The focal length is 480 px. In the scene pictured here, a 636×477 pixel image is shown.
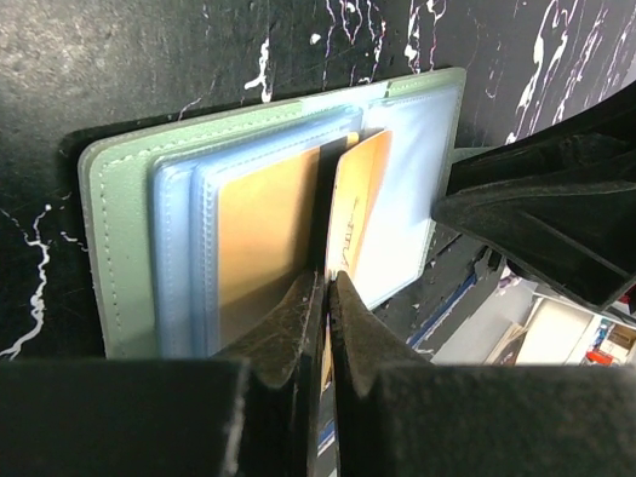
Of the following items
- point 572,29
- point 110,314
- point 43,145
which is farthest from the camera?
point 572,29

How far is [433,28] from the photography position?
0.16 meters

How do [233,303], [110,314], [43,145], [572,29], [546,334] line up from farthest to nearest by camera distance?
[546,334], [572,29], [233,303], [110,314], [43,145]

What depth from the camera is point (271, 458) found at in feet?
0.19

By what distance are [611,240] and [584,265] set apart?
0.02 metres

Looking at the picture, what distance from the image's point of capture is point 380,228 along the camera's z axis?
0.19 m

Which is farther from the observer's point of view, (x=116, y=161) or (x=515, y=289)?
(x=515, y=289)

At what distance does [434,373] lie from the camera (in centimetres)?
3.4

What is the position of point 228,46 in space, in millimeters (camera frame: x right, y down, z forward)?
(-19, -42, 102)

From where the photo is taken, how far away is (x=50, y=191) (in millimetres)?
87

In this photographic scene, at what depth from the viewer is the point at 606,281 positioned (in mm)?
186

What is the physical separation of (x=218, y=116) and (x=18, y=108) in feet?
0.13

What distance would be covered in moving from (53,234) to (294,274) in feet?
0.24

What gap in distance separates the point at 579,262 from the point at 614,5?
0.29 meters

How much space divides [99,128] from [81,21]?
1.9cm

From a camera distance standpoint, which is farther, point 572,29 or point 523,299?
point 523,299

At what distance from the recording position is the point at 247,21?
103 mm

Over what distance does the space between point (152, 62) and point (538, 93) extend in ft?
0.91

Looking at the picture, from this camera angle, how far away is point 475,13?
18.4 cm

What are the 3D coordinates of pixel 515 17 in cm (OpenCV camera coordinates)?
(9.4, -10.5, 21.7)

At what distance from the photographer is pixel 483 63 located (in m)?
0.21

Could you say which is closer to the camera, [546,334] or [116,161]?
[116,161]

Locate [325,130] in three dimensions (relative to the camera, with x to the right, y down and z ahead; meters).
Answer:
(0.002, -0.030, 0.131)
